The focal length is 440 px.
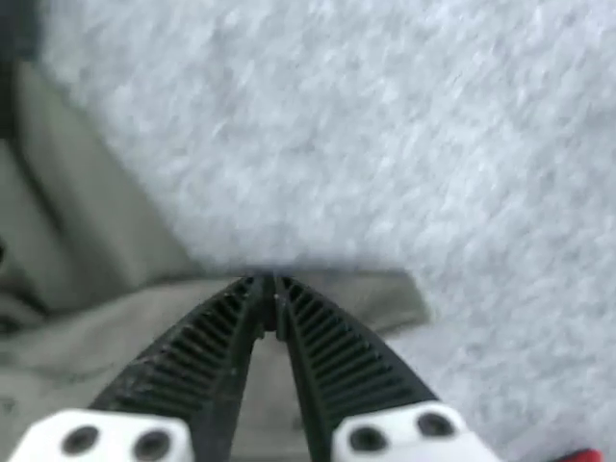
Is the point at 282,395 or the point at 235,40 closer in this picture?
the point at 235,40

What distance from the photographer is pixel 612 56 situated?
0.118m

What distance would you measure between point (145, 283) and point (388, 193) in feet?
0.266

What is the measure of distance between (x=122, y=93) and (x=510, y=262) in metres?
0.130

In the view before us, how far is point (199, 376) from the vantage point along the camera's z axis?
90mm

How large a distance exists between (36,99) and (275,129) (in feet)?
0.219

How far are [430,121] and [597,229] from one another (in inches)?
2.62

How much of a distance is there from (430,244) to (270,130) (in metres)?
0.063

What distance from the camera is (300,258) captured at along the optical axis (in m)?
0.143

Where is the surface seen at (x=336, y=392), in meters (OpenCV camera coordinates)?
(0.007, 0.034, 0.089)

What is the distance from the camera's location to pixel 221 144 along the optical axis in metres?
0.128

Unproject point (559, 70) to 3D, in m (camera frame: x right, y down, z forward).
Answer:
(0.070, -0.042, 0.119)

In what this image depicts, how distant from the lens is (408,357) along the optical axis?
15.9 cm

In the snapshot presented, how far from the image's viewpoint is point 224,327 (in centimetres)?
10.8

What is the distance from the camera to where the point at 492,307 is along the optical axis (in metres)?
0.151

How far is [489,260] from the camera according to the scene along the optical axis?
0.144 m

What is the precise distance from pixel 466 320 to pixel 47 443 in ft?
0.422

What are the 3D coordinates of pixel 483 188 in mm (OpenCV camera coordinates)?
(55, -11, 133)

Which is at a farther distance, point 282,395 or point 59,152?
point 282,395

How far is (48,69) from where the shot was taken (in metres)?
0.119

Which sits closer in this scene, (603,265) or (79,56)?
(79,56)
